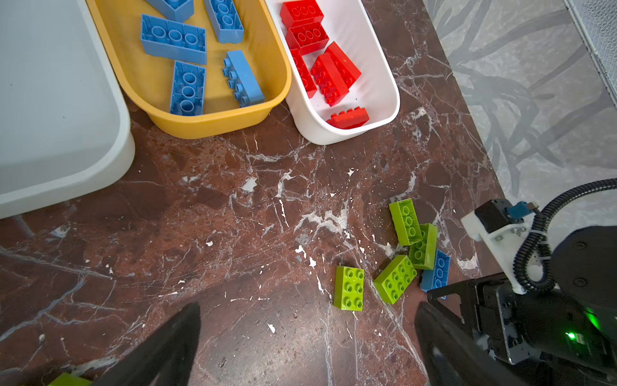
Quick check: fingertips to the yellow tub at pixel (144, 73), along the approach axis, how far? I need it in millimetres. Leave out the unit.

215

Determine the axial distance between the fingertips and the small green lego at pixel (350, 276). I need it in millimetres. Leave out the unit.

141

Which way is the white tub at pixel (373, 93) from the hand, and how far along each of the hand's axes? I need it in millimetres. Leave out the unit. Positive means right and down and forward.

[+113, -64, +319]

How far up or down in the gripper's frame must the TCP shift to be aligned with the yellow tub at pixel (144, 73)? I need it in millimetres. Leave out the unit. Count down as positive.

-90

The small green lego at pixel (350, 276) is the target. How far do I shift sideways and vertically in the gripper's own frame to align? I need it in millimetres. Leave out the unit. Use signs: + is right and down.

[+58, +128]

